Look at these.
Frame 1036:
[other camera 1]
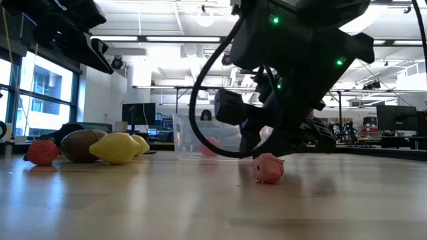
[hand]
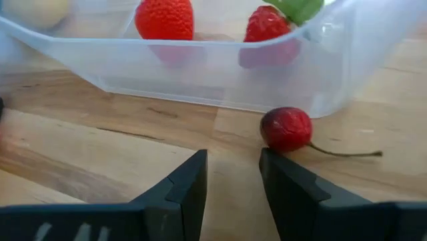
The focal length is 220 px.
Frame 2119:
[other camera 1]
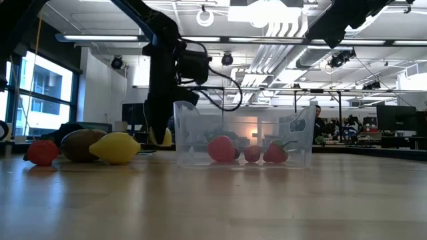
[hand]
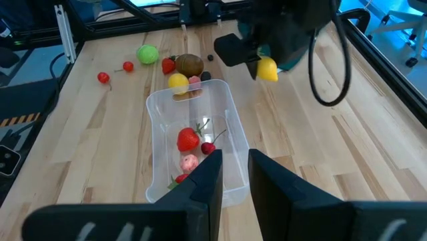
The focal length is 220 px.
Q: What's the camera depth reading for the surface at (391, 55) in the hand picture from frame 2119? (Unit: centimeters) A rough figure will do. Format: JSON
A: {"result_cm": 193}
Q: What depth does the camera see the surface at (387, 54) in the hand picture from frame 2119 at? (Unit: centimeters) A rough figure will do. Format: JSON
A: {"result_cm": 195}
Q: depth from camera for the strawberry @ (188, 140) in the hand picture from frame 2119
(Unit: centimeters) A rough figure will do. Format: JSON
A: {"result_cm": 38}
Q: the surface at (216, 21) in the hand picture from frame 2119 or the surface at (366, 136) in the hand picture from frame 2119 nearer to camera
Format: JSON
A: {"result": "surface at (366, 136) in the hand picture from frame 2119"}
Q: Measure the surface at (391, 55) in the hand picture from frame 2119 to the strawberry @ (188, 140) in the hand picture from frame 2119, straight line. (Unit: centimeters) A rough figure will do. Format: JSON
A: {"result_cm": 234}
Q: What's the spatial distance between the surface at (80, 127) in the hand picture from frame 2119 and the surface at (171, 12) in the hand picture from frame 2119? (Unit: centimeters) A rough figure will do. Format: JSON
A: {"result_cm": 45}
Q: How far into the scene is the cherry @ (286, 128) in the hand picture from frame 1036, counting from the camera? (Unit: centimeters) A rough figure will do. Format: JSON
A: {"result_cm": 10}
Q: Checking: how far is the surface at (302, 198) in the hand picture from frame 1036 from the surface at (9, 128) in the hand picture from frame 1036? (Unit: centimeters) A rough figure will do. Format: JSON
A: {"result_cm": 22}
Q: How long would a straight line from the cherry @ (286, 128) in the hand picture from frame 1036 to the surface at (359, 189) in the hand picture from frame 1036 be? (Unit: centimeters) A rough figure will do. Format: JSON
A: {"result_cm": 5}
